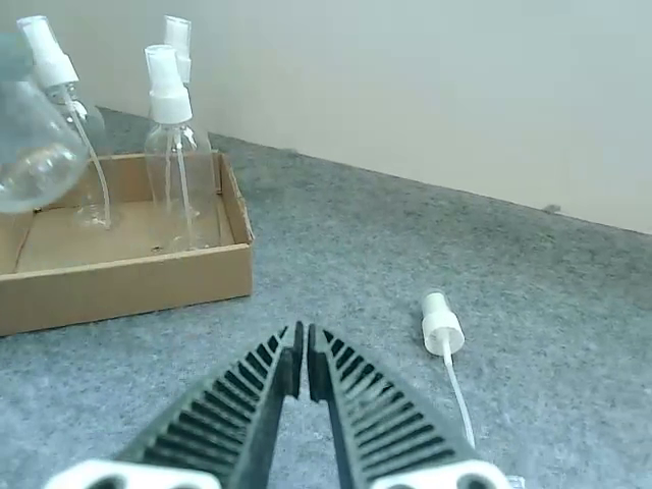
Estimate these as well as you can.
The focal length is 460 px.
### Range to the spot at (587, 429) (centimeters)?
I'd say 23.6cm.

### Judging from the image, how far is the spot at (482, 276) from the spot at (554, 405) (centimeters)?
Roughly 11.0cm.

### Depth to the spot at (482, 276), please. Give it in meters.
0.336m or so.

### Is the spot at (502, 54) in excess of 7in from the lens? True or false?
True

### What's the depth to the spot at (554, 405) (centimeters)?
24.7cm from the camera.

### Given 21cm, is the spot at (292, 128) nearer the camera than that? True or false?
False

